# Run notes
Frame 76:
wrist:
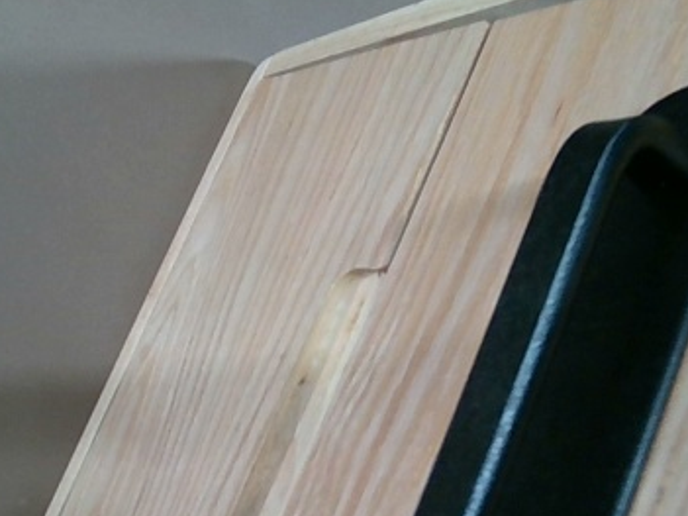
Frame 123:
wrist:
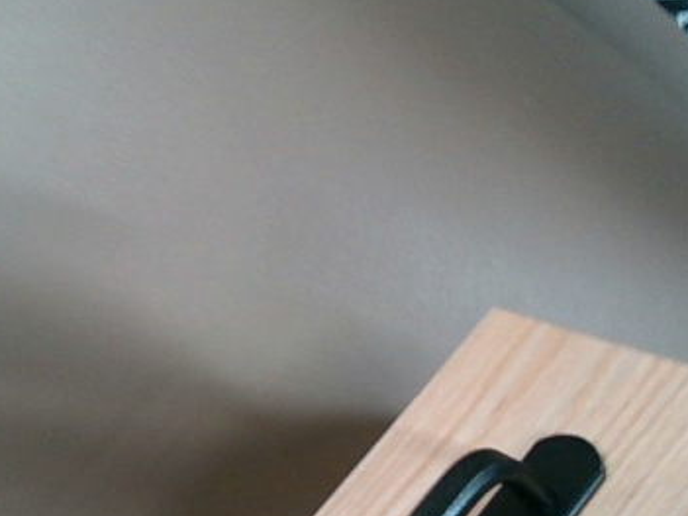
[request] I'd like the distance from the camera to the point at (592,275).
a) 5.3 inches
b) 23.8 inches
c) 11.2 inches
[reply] b
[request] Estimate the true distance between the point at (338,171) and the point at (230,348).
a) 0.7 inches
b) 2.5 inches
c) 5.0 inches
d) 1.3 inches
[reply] c
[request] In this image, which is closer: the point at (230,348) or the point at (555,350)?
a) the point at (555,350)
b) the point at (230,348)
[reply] a
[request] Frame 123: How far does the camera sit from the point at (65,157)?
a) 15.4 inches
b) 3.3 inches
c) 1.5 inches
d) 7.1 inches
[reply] a
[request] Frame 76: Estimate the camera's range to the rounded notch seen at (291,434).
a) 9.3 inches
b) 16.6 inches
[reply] a
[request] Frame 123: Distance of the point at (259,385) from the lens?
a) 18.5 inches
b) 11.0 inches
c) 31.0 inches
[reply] a
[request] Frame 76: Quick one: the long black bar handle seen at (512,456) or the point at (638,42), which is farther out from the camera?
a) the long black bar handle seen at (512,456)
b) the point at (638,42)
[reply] b
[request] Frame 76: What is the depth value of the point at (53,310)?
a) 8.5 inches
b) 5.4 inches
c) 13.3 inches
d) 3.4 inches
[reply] c
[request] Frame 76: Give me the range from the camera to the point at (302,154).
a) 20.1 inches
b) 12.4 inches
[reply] b
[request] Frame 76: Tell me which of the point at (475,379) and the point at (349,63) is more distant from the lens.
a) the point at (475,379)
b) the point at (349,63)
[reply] b
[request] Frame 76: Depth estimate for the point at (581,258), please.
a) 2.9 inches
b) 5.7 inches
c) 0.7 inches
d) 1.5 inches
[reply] b
